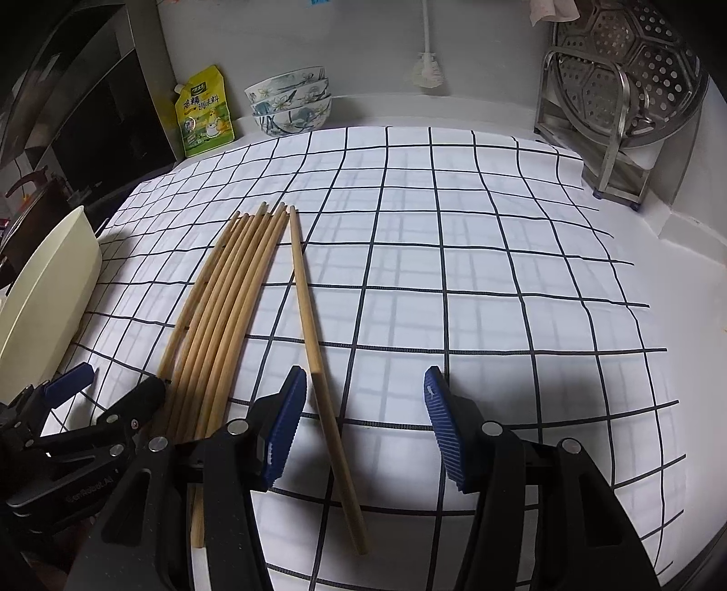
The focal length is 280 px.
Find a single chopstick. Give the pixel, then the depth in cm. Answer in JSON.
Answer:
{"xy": [318, 364], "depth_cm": 13.4}

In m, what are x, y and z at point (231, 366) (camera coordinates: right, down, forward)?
(-0.073, 0.030, 0.138)

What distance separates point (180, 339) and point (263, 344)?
0.215 ft

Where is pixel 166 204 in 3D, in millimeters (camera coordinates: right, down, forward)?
(-266, -141, 284)

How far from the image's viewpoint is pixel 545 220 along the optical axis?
0.19 metres

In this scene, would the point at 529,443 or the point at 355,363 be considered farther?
the point at 355,363

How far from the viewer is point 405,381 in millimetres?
128

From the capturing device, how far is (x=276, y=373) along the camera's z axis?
5.37 inches

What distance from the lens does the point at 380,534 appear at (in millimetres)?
87

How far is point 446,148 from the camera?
9.81 inches

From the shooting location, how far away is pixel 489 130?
1.098ft

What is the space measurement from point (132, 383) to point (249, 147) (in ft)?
1.05

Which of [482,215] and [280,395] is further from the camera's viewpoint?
[482,215]

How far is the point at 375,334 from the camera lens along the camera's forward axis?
145 mm

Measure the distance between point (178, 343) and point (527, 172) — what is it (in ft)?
1.13

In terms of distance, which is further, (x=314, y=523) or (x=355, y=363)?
(x=355, y=363)

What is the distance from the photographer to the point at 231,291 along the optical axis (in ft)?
0.56

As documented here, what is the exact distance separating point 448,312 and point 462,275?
30 mm
